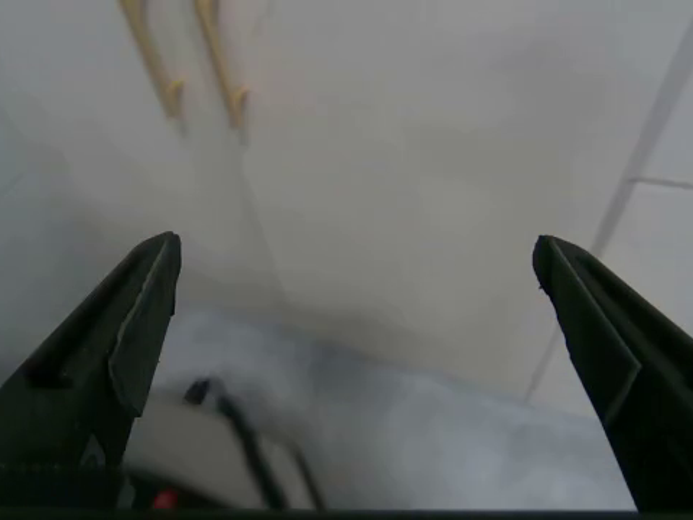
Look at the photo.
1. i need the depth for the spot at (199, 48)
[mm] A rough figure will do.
About 435 mm.
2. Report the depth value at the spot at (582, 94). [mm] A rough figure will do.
About 344 mm.
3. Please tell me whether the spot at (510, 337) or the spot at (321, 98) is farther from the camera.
The spot at (510, 337).
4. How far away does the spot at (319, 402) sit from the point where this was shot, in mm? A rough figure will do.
About 837 mm.
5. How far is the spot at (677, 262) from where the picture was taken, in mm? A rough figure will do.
About 423 mm.
